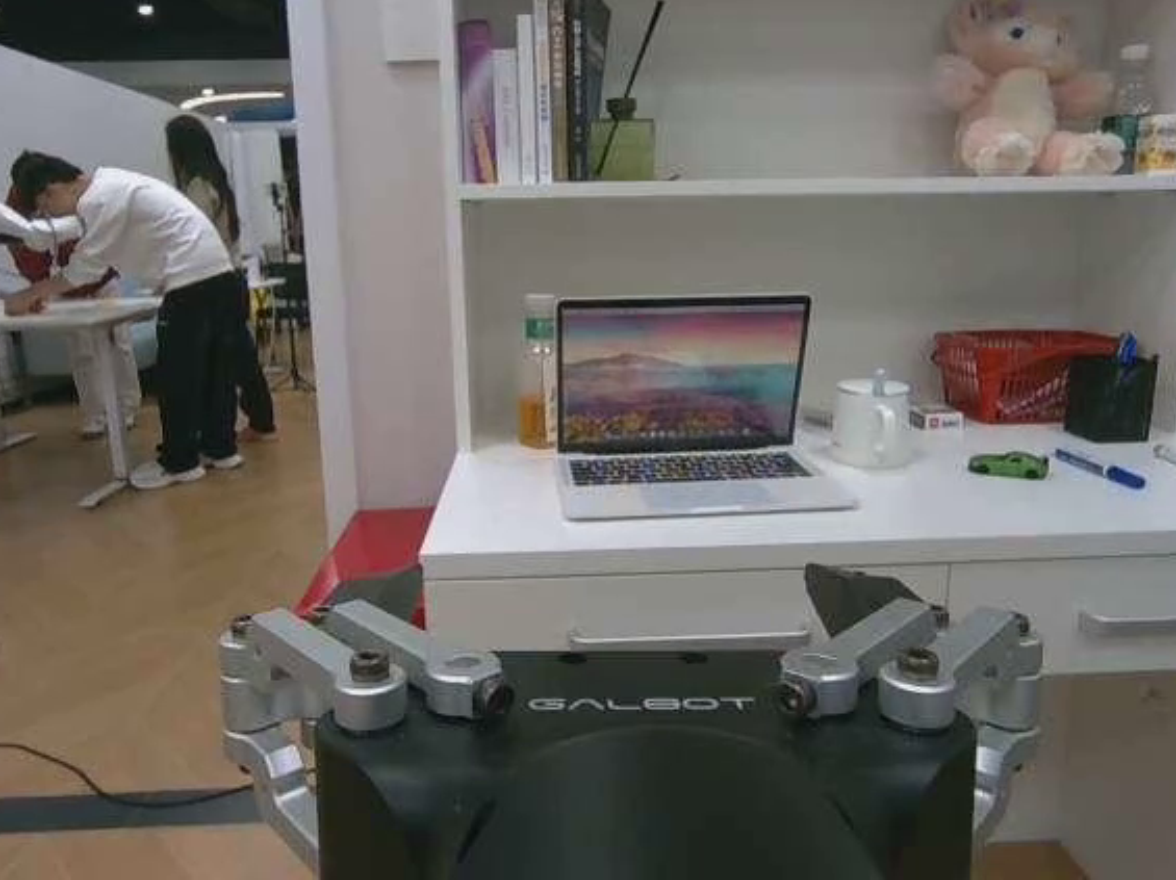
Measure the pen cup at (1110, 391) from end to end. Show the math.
Physical span: about 11.3 cm
Endpoints: (1108, 442), (1112, 357)
Span in pixels = sqrt((1112 - 1108)^2 + (442 - 357)^2) = 85 px
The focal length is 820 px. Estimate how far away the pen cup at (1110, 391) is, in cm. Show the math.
Depth = focal length * physical span / span in pixels = 820 * 11.3 / 85 = 109.0 cm
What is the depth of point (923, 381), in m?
1.326
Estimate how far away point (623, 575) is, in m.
0.763
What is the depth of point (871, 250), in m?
1.283
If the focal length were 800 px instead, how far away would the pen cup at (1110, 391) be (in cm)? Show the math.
Depth = focal length * physical span / span in pixels = 800 * 11.3 / 85 = 106.4 cm
